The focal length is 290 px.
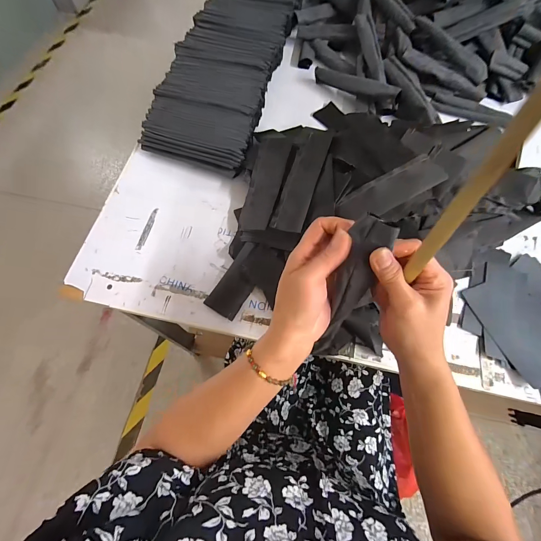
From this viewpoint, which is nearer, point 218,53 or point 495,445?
point 218,53

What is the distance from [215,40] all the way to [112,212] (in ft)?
1.359

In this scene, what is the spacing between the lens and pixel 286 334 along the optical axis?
0.924 feet

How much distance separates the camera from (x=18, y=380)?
1131 millimetres

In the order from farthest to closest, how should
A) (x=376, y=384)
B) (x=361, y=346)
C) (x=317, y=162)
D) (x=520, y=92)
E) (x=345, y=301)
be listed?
1. (x=520, y=92)
2. (x=376, y=384)
3. (x=317, y=162)
4. (x=361, y=346)
5. (x=345, y=301)

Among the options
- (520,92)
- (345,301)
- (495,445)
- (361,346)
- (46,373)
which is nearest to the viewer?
(345,301)

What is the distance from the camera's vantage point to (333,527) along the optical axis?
251 mm

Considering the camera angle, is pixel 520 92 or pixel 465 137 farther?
pixel 520 92

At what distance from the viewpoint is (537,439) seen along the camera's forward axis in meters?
1.047

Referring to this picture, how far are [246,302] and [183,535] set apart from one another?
0.876ft

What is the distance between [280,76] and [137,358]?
1103 millimetres

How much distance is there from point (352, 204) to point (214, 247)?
225mm

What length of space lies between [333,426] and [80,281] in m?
0.485

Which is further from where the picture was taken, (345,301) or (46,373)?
(46,373)

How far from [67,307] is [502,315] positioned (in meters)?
1.388

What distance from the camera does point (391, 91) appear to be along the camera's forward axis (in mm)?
535

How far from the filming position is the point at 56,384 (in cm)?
115.3

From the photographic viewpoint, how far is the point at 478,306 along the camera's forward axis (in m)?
0.433

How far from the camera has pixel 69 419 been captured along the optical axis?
1.104 m

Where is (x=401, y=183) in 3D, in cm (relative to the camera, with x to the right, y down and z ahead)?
(19.0, -12.6, 42.5)

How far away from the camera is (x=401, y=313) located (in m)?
0.268

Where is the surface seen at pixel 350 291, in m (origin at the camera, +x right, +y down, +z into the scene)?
(0.081, 0.021, 0.299)

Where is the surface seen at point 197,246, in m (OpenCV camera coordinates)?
(-0.119, -0.040, 0.476)
